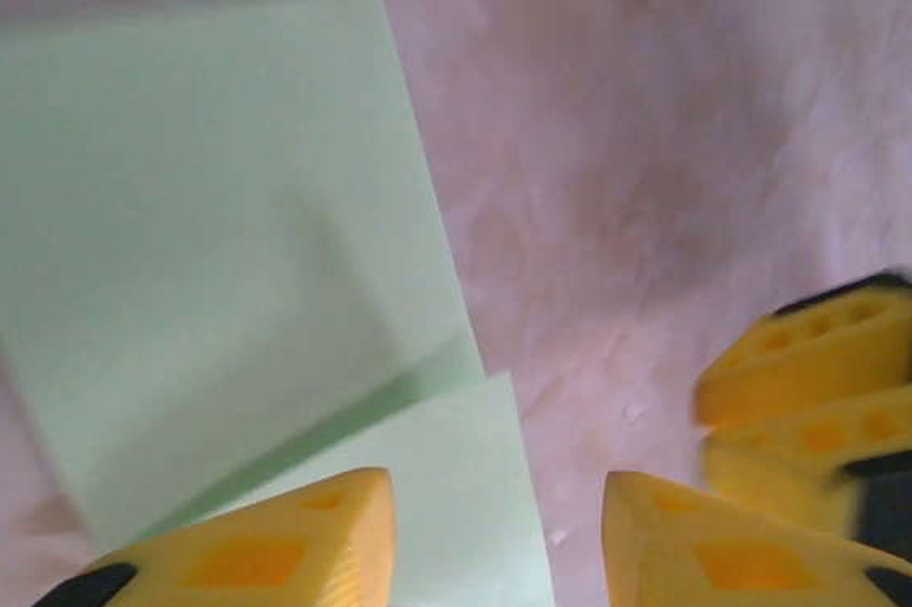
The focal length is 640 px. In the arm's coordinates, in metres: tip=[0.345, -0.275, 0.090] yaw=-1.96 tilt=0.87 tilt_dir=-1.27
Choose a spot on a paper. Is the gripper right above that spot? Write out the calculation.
Paper: pixel (211, 263)
Going straight down, the gripper lands at: (283, 426)
Offset right in the picture ≈ -0.017 m
Offset up in the picture ≈ 0.037 m
Picture right, in the arm's axes = (cos(yaw), sin(yaw)) = (cos(-1.96), sin(-1.96)) = (-0.379, -0.925)
Picture up, in the arm's axes = (-sin(yaw), cos(yaw)) = (0.925, -0.379)
Move = offset right × picture right + offset up × picture up = -0.017 × (-0.379, -0.925) + 0.037 × (0.925, -0.379) = (0.041, 0.002) m
New position = tip + move = (0.345, -0.275) + (0.041, 0.002) = (0.386, -0.273) m
Length of the move = √(0.041² + 0.002²) = 0.041 m
Lined up (within 0.02 m)? 0.041 ≥ 0.02, so no
